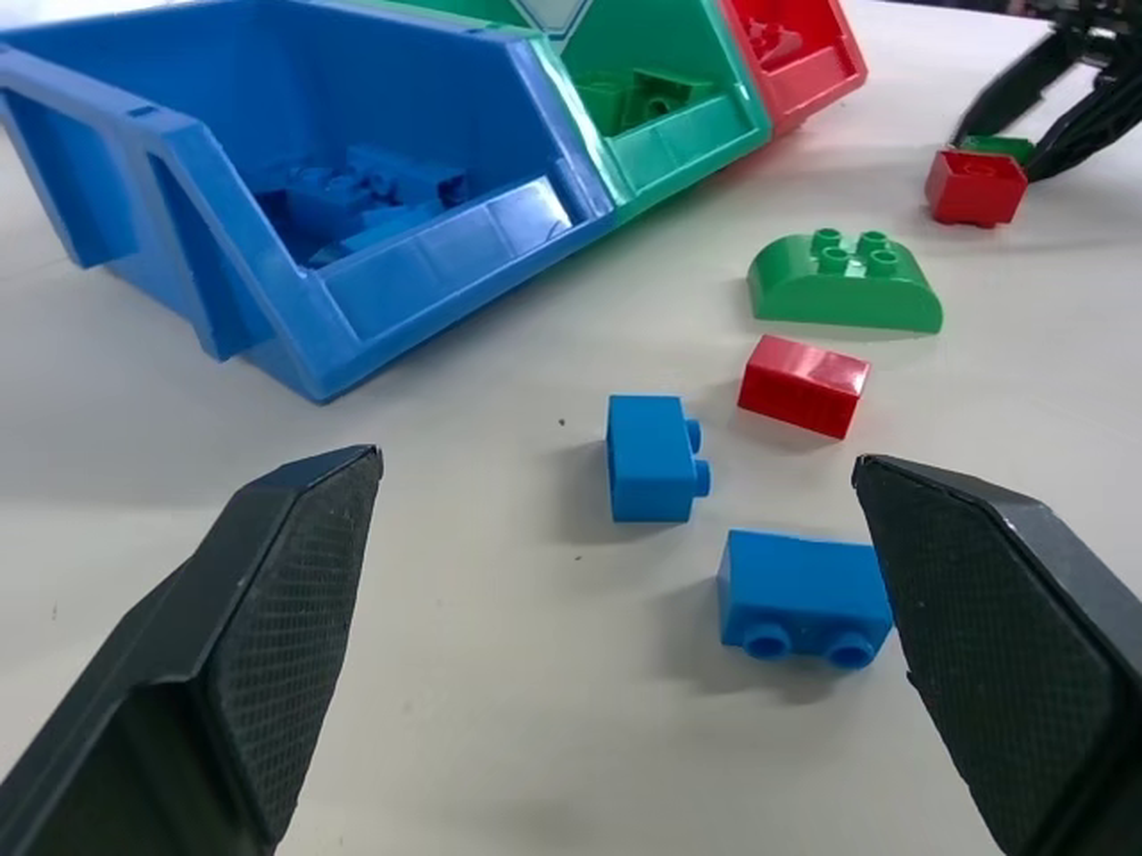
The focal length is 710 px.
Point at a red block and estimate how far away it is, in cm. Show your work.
Position in the image: (798, 384)
Edge pixels: (746, 366), (857, 401)
Apparent size = sqrt((857 - 746)^2 + (401 - 366)^2) = 116 px
Real size ≈ 3.1 cm
Depth = focal length * real size / apparent size = 710 * 3.1 / 116 = 19.0 cm
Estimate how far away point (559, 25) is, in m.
0.344
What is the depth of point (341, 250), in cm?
21.5
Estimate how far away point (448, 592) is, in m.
0.153
